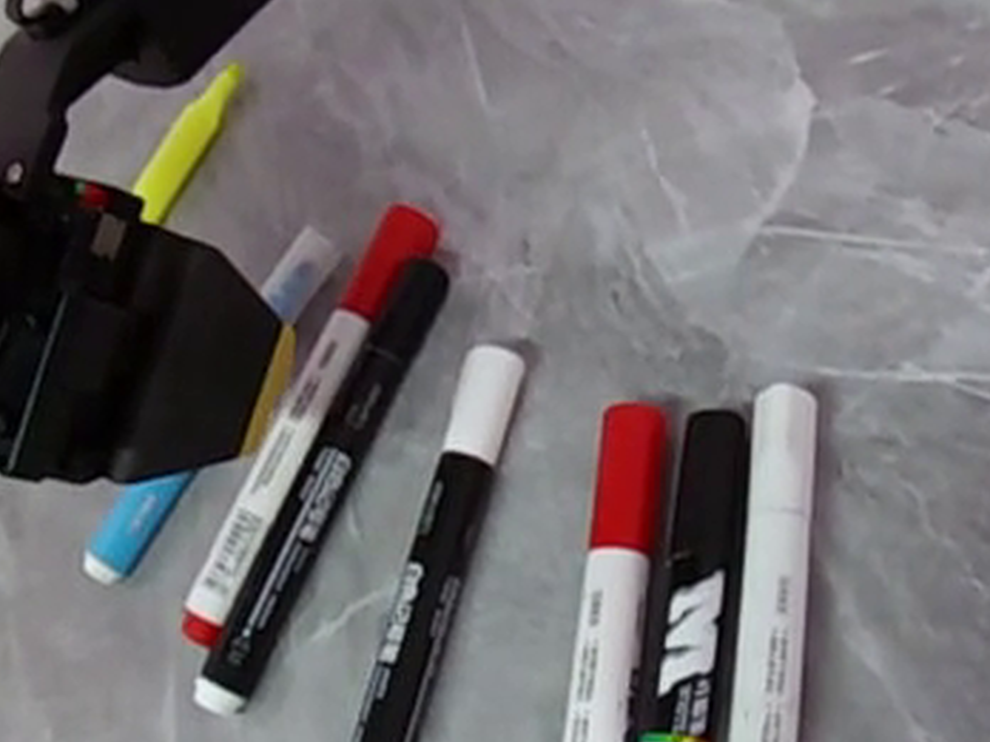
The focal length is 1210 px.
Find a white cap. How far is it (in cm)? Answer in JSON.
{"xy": [487, 396], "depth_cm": 32.5}
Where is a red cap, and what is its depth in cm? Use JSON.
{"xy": [408, 234], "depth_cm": 36.2}
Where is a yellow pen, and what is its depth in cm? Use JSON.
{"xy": [194, 132], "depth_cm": 44.0}
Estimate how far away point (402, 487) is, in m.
0.340
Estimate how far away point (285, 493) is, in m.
0.339
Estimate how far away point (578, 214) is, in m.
0.352
